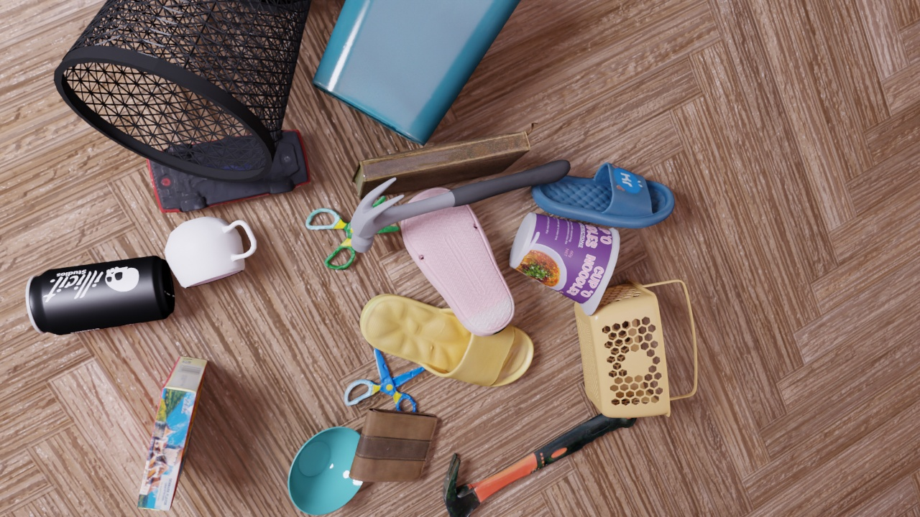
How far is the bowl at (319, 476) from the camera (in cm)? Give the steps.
Edges: (325, 429), (325, 514)
Physical size parallel to the image plane ≈ 11.7 cm
Size in the image = 514 - 429 = 85 px
Focal length ≈ 660 px
Depth = focal length * physical size / size in the image = 660 * 11.7 / 85 = 90.8 cm
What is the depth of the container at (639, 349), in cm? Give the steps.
Edges: (634, 282), (634, 417)
Physical size parallel to the image plane ≈ 19.9 cm
Size in the image = 417 - 282 = 135 px
Depth = focal length * physical size / size in the image = 660 * 19.9 / 135 = 97.3 cm
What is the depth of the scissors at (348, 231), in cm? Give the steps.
Edges: (324, 264), (399, 226)
Physical size parallel to the image plane ≈ 11.3 cm
Size in the image = sqrt((399 - 324)^2 + (264 - 226)^2) = 84 px
Depth = focal length * physical size / size in the image = 660 * 11.3 / 84 = 88.8 cm
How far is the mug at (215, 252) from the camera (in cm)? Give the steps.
Edges: (163, 250), (256, 249)
Physical size parallel to the image plane ≈ 11.4 cm
Size in the image = sqrt((256 - 163)^2 + (250 - 249)^2) = 93 px
Depth = focal length * physical size / size in the image = 660 * 11.4 / 93 = 80.9 cm
